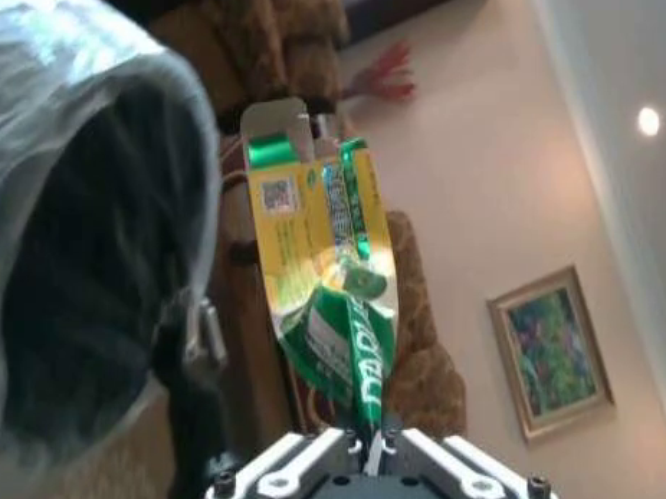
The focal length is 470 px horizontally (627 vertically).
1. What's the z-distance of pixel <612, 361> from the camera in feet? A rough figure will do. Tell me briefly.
The photo places pixel <612, 361> at a depth of 9 ft.
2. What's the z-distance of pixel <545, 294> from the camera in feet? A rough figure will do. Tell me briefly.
The photo places pixel <545, 294> at a depth of 10 ft.
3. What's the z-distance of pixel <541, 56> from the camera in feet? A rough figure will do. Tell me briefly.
The photo places pixel <541, 56> at a depth of 11 ft.
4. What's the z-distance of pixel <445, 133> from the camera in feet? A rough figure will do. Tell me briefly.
The photo places pixel <445, 133> at a depth of 11 ft.
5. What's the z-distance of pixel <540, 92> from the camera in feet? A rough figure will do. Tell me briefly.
The photo places pixel <540, 92> at a depth of 11 ft.
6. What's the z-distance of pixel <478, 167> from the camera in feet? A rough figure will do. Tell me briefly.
The photo places pixel <478, 167> at a depth of 11 ft.
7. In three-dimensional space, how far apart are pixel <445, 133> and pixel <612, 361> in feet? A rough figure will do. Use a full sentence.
The segment joining pixel <445, 133> and pixel <612, 361> has a length of 5 ft.
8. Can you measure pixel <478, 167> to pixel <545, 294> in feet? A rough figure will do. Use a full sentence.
Pixel <545, 294> lies at a distance from pixel <478, 167> of about 3 ft.
